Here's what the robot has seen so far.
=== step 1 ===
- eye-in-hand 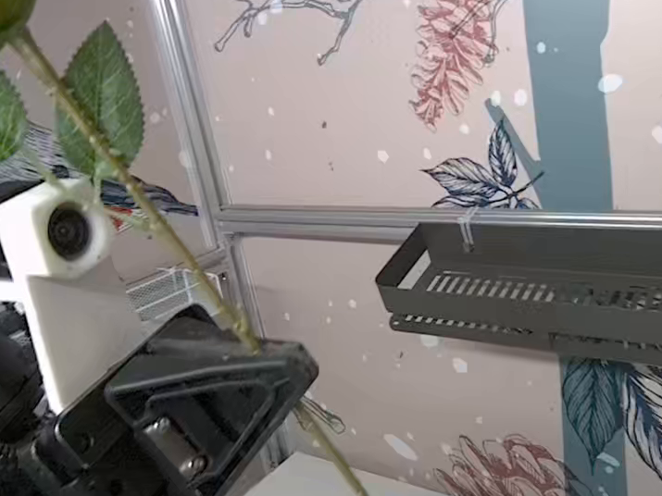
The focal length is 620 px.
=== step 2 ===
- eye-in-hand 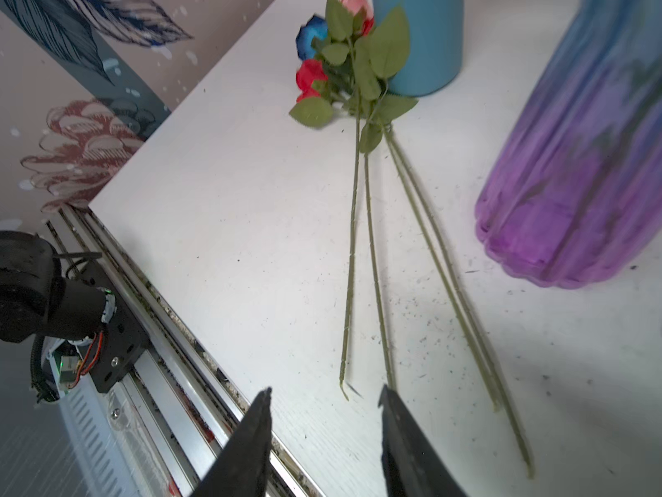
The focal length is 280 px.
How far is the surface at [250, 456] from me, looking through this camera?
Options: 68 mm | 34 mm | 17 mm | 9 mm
68 mm
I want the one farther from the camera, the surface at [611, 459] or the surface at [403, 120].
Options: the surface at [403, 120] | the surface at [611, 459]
the surface at [403, 120]
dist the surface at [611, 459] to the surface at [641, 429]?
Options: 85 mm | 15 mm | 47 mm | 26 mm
26 mm
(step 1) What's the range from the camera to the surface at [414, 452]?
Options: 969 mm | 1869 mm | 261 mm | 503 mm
969 mm
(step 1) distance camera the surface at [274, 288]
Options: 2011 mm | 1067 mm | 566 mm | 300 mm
1067 mm
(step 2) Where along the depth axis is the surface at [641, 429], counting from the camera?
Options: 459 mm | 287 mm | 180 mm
180 mm
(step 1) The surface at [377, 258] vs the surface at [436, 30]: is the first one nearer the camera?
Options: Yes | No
No
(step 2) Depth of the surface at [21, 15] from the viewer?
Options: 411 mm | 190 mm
411 mm
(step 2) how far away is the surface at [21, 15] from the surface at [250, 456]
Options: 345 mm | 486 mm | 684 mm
684 mm
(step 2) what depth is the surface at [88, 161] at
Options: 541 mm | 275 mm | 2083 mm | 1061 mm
541 mm
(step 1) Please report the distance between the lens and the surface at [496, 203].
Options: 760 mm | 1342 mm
760 mm
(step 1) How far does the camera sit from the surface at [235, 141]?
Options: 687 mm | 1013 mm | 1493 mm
1013 mm
